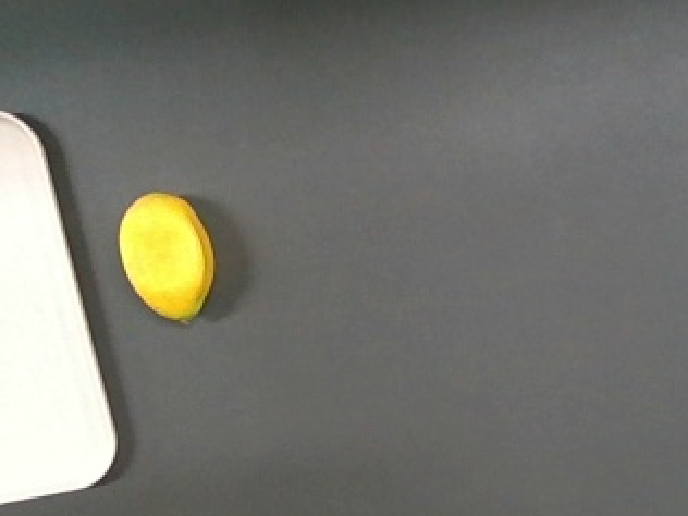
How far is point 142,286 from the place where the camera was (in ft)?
1.872

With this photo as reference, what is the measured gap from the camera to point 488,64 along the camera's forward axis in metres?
0.573

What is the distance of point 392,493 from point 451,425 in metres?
0.066

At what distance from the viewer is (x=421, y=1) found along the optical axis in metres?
0.575

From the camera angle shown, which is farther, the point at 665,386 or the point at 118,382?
the point at 118,382

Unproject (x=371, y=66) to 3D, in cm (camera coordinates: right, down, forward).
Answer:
(2.0, -13.0, 58.1)

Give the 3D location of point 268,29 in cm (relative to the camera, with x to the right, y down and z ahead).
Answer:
(-4.9, -15.4, 58.7)

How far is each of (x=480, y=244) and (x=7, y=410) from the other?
1.168 ft

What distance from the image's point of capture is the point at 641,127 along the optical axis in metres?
0.565

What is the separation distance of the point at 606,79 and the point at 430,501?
323mm

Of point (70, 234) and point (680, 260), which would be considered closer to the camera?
point (680, 260)

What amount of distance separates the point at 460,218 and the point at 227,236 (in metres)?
0.162

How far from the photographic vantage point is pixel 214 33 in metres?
0.591

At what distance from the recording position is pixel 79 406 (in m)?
0.616

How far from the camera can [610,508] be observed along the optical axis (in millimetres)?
584

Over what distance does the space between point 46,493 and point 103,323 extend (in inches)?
5.21

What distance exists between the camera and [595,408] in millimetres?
580

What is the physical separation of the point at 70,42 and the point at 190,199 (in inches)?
5.19

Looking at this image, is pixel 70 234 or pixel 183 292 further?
pixel 70 234

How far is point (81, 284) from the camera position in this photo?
2.008 feet

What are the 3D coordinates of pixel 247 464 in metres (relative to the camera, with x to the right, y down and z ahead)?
(-0.069, 0.150, 0.609)
